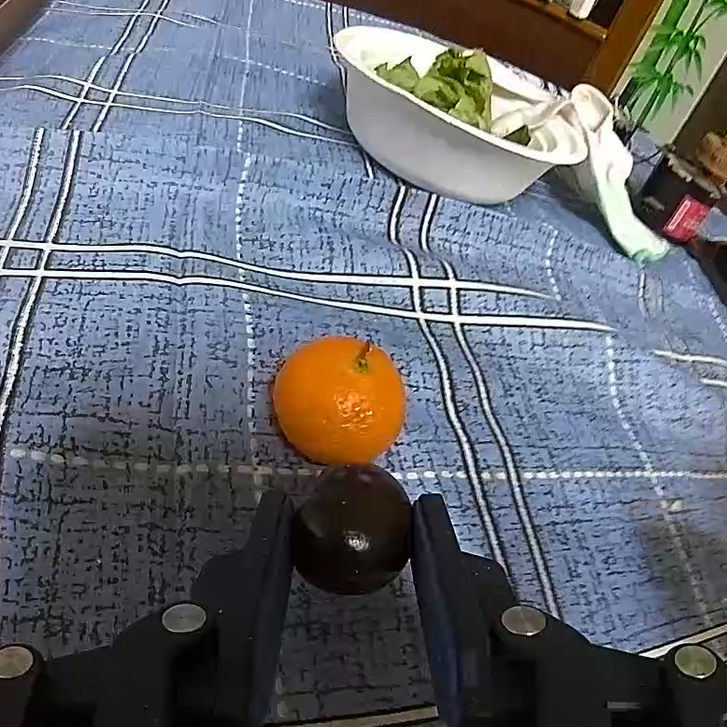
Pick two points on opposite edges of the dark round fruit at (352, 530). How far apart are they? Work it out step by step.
True size ≈ 2.7 cm
Opposite edges: (348, 595), (357, 464)
Apparent size = √((357 - 348)² + (595 - 464)²) = 131 px
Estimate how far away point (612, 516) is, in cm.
18.4
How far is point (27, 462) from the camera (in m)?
0.13
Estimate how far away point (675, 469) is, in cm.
21.2
